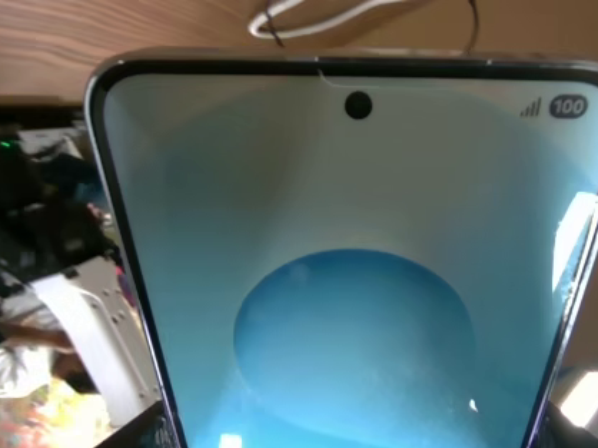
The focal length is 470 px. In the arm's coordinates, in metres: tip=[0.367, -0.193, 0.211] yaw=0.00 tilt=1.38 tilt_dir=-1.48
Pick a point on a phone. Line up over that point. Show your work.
Phone: pixel (361, 198)
Where the gripper would land: (352, 422)
Gap right in the image: about 0.022 m
Gap up in the image: about 0.016 m
Image right, in the arm's axes = (cos(yaw), sin(yaw)) = (cos(0.00), sin(0.00)) = (1.000, 0.000)
Image up, in the arm's axes = (-sin(yaw), cos(yaw)) = (0.000, 1.000)
Move = gap right * image right + gap up * image up = 0.022 * (1.000, 0.000) + 0.016 * (0.000, 1.000) = (0.022, 0.016) m
Target = tip + move = (0.367, -0.193) + (0.022, 0.016) = (0.389, -0.177) m
Length of the move = sqrt(0.022^2 + 0.016^2) = 0.027 m
Lined up to begin with (within 0.02 m)? 0.027 >= 0.02, so no
